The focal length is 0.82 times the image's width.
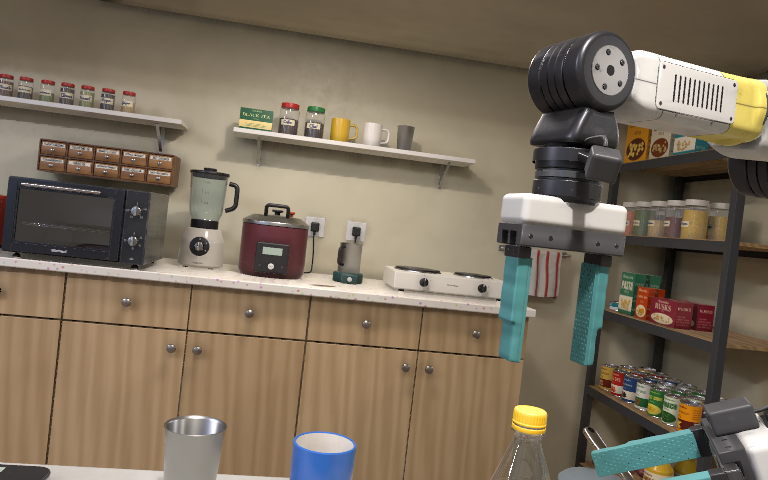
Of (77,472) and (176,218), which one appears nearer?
(77,472)

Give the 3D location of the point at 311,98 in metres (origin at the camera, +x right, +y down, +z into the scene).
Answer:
(-0.312, -0.609, 2.732)

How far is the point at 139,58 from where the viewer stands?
2.62m

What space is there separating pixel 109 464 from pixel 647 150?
7.897ft

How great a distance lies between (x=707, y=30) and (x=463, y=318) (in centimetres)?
128.6

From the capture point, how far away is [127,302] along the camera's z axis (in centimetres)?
207.8

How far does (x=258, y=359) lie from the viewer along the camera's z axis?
2177 millimetres

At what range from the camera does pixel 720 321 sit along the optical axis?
2091 mm

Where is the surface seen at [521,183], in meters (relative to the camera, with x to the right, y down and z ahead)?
(0.626, -0.257, 2.886)

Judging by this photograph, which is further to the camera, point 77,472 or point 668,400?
point 668,400

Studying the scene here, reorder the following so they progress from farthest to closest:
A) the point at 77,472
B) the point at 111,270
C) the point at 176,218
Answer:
the point at 176,218, the point at 111,270, the point at 77,472

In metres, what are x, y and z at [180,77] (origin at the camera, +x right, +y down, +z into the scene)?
(-0.850, -0.679, 2.649)

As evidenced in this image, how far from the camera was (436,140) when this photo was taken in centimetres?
282.0

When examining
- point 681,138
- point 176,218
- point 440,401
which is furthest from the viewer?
point 176,218

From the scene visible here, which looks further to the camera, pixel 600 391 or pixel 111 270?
pixel 600 391

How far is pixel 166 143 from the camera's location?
265.0 centimetres

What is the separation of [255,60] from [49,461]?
1702mm

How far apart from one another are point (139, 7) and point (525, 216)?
2.52m

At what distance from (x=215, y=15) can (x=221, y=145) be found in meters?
0.53

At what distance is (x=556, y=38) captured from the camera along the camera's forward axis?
2.41 meters

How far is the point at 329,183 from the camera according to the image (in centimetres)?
275.7

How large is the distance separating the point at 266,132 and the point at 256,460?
48.79 inches

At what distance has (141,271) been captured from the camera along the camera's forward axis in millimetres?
2080
